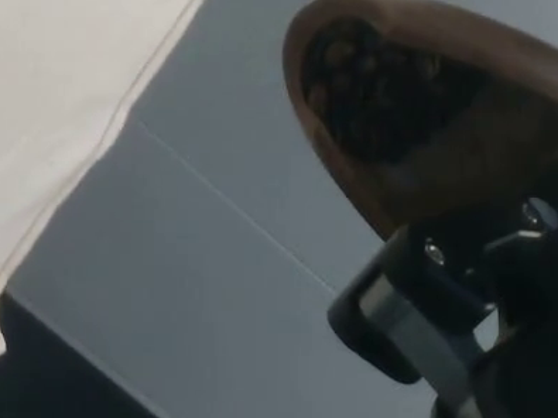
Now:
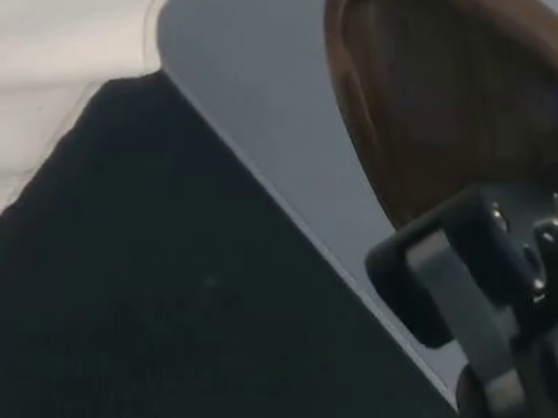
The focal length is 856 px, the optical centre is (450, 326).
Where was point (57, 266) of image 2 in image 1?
out of view
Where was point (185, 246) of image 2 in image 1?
out of view
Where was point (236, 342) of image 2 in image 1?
out of view
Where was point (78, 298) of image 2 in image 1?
out of view
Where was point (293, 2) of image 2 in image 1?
[166, 242]
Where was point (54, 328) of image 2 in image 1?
out of view
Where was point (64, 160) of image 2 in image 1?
out of view
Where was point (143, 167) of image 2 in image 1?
out of view
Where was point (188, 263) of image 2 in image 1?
out of view
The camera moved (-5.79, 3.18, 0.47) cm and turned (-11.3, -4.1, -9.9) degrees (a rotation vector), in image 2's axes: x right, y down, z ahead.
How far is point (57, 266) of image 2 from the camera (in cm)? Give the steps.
Same point in image 1: out of view, so can't triangulate
Depth by eye ≈ 123.4 cm
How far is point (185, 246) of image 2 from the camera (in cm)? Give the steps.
Same point in image 1: out of view, so can't triangulate
Depth by eye ≈ 137.6 cm
